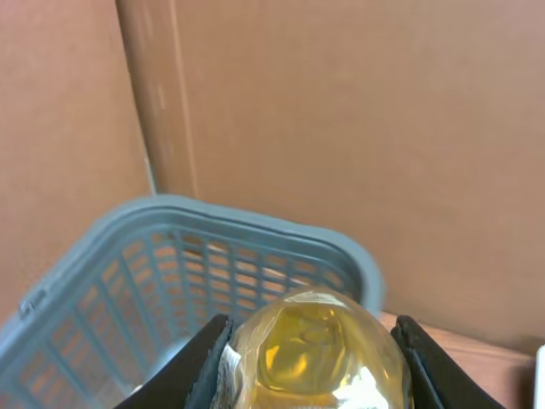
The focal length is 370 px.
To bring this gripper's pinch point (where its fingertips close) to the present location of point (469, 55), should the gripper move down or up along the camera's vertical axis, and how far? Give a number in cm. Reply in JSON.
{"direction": "up", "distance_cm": 19.6}

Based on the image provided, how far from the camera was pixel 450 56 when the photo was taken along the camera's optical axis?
389mm

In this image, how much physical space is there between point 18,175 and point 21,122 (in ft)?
0.222

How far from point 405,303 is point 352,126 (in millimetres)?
342

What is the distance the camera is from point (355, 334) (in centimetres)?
7.6

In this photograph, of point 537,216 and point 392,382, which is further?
point 537,216

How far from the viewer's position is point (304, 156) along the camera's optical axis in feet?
1.782

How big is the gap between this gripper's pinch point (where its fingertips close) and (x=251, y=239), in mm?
327

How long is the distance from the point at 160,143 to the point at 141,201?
0.248m

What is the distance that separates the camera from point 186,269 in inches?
19.02

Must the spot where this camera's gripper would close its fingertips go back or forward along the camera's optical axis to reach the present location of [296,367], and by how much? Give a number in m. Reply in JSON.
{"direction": "back", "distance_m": 0.021}

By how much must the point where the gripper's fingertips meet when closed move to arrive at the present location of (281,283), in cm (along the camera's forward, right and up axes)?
(35.3, 0.3, -6.1)

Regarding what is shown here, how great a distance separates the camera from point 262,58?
1.600 feet

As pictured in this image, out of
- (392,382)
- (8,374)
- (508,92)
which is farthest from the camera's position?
(508,92)

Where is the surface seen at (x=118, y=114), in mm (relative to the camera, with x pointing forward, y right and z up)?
(644, -256, 151)

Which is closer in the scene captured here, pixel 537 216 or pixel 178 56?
pixel 537 216

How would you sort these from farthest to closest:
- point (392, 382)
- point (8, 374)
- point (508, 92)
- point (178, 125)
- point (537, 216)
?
1. point (178, 125)
2. point (537, 216)
3. point (508, 92)
4. point (8, 374)
5. point (392, 382)

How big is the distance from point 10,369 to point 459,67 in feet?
1.682

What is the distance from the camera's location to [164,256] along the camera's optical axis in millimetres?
469

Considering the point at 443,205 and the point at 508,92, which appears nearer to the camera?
the point at 508,92

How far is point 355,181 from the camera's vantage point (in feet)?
1.742

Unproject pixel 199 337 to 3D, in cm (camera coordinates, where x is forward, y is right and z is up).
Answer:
(7.9, -1.5, -2.8)

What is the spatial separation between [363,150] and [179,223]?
0.843 ft

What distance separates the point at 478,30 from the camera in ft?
1.191

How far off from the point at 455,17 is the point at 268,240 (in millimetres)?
309

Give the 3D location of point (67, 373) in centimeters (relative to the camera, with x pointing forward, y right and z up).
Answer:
(37.6, -19.8, -16.4)

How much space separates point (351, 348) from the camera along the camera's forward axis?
7.4cm
